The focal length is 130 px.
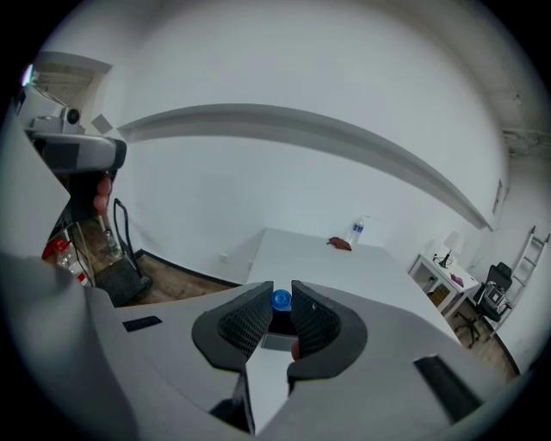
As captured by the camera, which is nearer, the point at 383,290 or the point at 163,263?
the point at 383,290

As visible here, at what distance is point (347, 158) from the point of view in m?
0.668

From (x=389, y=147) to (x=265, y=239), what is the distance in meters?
0.907

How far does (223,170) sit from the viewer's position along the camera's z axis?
735mm

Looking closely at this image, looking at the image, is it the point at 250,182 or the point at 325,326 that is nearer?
the point at 325,326

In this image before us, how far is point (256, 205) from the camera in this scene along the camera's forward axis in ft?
2.646

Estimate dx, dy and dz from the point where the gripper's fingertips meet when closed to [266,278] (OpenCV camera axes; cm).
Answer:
(-3.2, 17.3, 35.5)

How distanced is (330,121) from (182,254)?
1.450m

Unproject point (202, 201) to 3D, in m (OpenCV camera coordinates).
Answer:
(-0.505, -0.119, 0.815)

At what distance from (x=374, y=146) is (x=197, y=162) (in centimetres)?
110.6

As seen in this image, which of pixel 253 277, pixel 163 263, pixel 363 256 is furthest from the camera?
pixel 163 263

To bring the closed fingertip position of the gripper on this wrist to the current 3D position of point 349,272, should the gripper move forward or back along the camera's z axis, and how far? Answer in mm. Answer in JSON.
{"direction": "forward", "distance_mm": 458}

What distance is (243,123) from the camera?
630 millimetres

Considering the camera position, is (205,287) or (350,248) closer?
(350,248)

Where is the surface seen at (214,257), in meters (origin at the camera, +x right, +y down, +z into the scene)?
(-0.510, 0.325, 0.988)

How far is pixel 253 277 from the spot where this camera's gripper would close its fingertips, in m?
0.391

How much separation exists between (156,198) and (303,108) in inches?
46.99

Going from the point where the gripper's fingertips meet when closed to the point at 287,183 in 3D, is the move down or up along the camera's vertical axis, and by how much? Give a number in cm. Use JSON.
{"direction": "up", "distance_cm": 25.7}

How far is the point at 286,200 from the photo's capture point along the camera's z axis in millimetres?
785

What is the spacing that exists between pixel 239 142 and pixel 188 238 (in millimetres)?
830

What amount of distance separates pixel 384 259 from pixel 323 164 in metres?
0.749

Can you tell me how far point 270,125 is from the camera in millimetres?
630

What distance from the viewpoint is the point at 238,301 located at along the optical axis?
0.238ft

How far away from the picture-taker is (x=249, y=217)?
84.1cm

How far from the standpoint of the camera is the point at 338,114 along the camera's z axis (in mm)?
459

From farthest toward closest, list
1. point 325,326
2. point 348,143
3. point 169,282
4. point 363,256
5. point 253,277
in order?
point 169,282, point 363,256, point 348,143, point 253,277, point 325,326

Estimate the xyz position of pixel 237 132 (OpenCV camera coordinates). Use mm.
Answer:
(-227, -496, 650)
